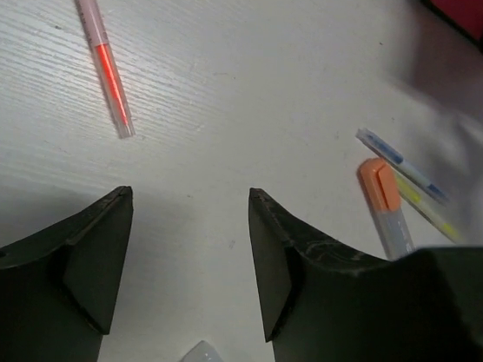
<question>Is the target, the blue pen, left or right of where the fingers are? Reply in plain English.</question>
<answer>The blue pen lies to the gripper's right.</answer>
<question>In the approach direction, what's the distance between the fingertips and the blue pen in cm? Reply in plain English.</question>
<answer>Only counting the approach direction, the blue pen is forward of the fingertip plane by 11.2 cm.</answer>
